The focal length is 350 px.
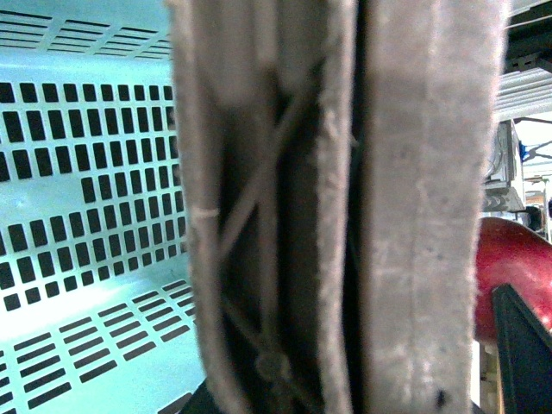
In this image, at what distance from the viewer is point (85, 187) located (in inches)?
10.71

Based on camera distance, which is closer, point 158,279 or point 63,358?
point 63,358

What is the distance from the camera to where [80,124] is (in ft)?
0.850

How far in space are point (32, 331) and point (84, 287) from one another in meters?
0.047

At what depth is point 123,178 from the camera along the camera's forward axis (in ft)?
0.953

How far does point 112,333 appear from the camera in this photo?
0.895 ft

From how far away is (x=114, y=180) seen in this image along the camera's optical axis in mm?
286

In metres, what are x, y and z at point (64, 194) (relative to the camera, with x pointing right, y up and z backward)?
(-0.162, 0.013, -0.262)

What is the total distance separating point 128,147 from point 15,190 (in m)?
0.086

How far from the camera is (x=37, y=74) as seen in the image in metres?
0.232

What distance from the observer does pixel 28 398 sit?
0.217 meters

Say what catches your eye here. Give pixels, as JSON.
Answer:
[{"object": "apple", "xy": [513, 263]}]

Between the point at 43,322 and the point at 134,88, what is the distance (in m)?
0.199

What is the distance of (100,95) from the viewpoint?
262mm

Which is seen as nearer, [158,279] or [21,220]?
[21,220]

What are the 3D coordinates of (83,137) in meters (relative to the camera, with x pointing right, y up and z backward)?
(-0.148, 0.057, -0.263)

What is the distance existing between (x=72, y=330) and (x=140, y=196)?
0.121 m
